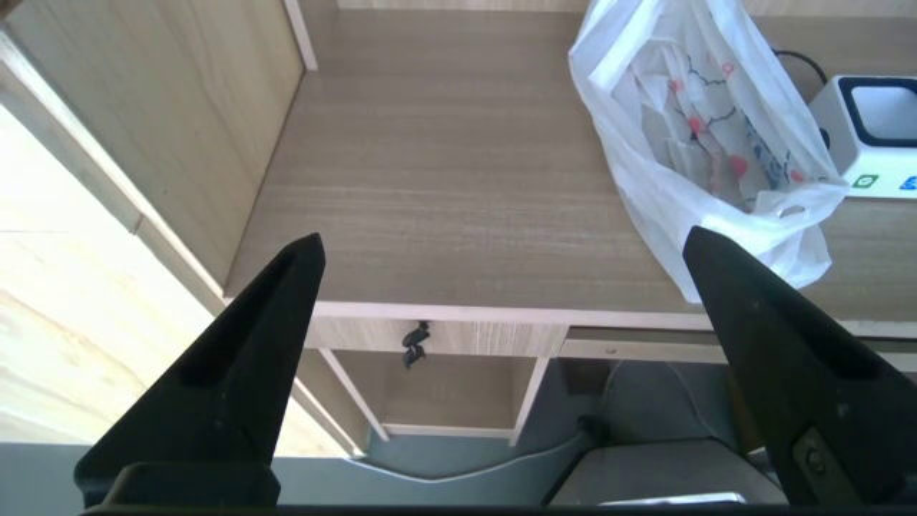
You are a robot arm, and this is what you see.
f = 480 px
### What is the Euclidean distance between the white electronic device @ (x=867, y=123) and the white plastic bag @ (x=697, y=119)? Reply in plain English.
Roughly 15.0 centimetres.

